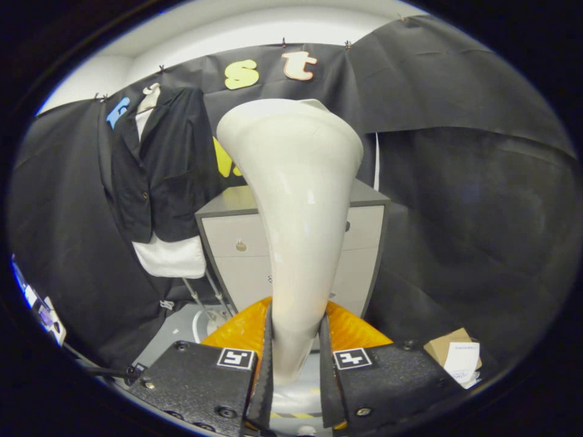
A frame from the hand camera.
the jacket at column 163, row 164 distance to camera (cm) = 51.5
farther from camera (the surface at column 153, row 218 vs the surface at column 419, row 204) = surface at column 419, row 204
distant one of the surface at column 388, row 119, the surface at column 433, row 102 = surface at column 388, row 119
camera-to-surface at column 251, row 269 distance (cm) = 57.7
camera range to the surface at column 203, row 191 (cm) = 60.3
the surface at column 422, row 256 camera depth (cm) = 71.6
